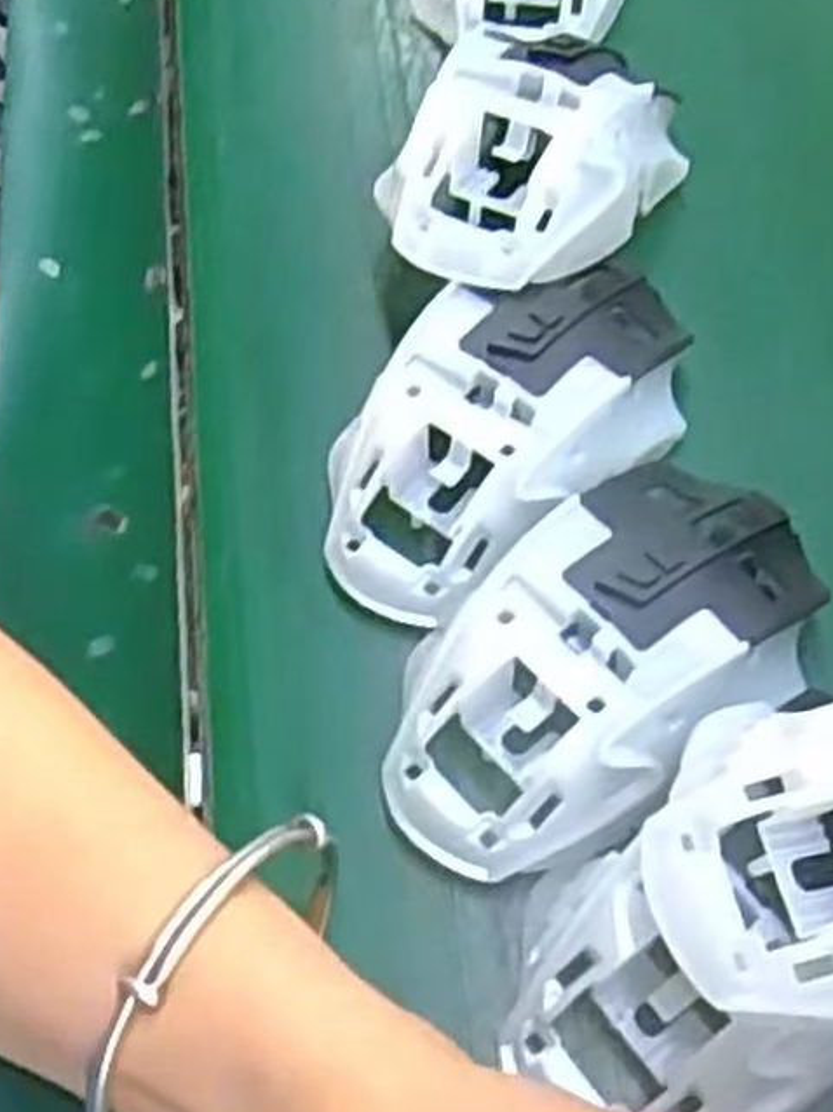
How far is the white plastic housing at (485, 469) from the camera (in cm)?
34.1
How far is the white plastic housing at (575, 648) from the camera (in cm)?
30.9
